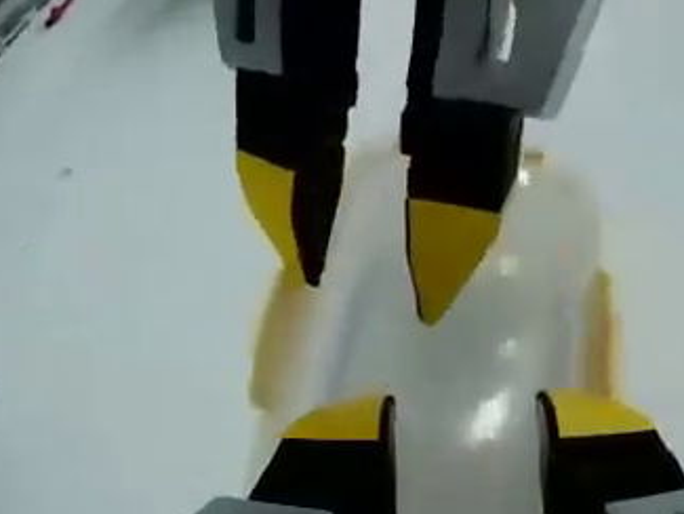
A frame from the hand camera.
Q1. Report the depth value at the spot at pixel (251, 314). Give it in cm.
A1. Depth: 24.7 centimetres.

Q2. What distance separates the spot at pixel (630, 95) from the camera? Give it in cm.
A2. The camera is 24.6 centimetres from the spot at pixel (630, 95).

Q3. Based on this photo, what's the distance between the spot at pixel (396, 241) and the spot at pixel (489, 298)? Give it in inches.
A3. Around 2.4 inches, point to point.

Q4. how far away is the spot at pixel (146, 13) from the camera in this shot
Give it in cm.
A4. About 47.9 centimetres from the camera.

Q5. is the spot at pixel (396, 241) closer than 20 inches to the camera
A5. yes

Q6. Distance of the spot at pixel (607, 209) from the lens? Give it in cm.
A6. It's 21.7 centimetres away.

